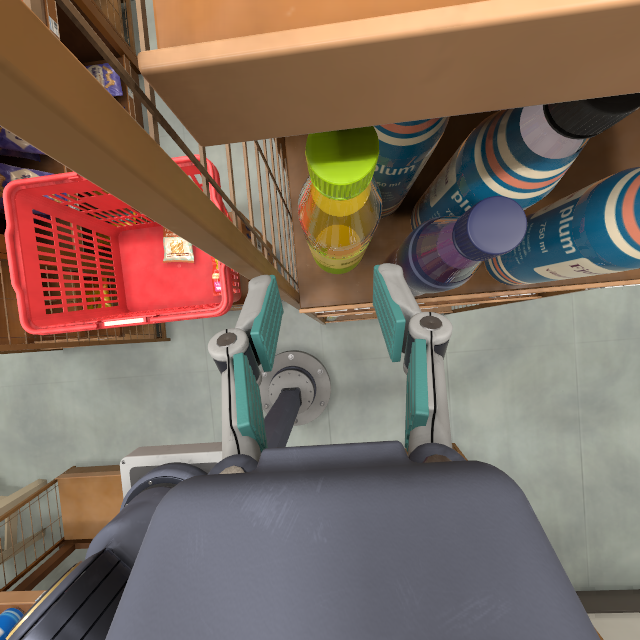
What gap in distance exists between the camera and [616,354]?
1273mm

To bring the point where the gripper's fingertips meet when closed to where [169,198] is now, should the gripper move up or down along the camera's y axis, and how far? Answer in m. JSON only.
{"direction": "up", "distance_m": 0.031}

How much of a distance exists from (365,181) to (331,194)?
0.020 m

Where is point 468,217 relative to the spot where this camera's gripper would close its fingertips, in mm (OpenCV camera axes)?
(82, -51, 22)

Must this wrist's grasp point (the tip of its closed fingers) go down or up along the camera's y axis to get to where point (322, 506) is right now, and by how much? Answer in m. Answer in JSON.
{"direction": "down", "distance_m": 0.040}

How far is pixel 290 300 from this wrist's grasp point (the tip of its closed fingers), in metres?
0.221

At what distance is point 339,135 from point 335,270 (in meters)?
0.199

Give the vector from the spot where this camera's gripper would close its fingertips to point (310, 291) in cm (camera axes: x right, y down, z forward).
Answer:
(-1.7, -3.2, 24.3)

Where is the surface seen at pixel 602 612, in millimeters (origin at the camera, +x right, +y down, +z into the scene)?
(1266, 1311, 1231)

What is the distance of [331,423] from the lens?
135.8cm

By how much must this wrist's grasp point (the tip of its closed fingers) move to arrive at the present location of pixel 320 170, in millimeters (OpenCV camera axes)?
(-3, -69, 5)

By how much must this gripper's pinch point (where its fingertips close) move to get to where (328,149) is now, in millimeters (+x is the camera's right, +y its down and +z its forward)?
(1, -79, 4)

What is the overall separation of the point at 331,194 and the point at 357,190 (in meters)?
0.015

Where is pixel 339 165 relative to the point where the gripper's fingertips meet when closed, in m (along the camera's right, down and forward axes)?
(0.007, -0.071, 0.004)

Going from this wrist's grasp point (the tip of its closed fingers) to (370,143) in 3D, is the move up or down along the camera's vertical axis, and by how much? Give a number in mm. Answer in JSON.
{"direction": "up", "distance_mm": 82}

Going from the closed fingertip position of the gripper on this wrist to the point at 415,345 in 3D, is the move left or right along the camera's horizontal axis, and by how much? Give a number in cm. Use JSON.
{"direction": "right", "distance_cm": 2.9}

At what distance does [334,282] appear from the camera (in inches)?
14.85

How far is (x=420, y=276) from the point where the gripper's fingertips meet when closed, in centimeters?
12.8

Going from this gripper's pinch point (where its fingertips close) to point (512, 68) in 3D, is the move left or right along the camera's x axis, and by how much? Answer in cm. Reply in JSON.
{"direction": "right", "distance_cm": 5.6}

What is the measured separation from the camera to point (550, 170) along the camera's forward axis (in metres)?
0.182
